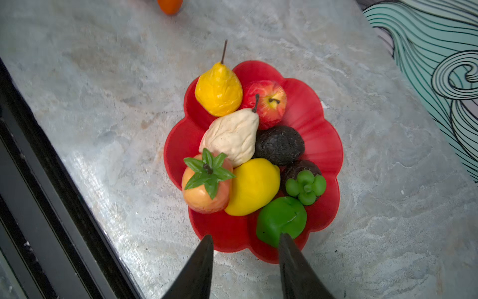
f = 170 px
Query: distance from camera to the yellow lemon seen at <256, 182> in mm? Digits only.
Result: 198
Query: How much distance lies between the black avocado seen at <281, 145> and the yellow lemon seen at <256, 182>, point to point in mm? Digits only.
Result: 63
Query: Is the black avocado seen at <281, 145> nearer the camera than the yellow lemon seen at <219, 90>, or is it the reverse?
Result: yellow lemon
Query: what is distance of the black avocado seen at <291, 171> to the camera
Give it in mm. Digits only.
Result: 233
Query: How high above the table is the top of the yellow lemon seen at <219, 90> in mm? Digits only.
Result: 97
